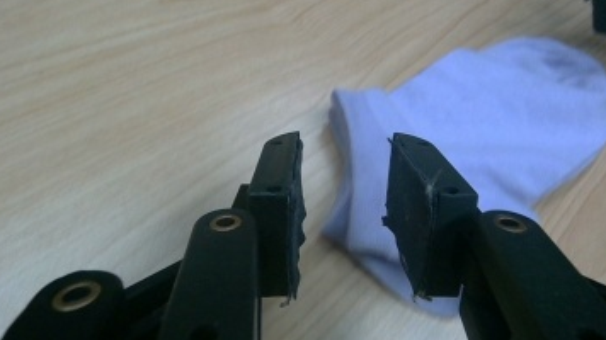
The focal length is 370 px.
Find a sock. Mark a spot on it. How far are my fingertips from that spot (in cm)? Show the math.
Where the fingertips would meet: at (343, 177), depth ≈ 11.4 cm
Sock: at (480, 119), depth ≈ 18.7 cm
Forward = object depth − fingertip depth = 18.7 − 11.4 = 7.3 cm
Right of the fingertips ≈ 7.6 cm
Down from the fingertips ≈ -2.4 cm
Total distance = √(forward² + right² + down²) = √(7.3² + 7.6² + (-2.4)²) = 10.8 cm
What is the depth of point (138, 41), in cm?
17.7
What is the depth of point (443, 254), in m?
0.074
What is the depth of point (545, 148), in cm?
18.3
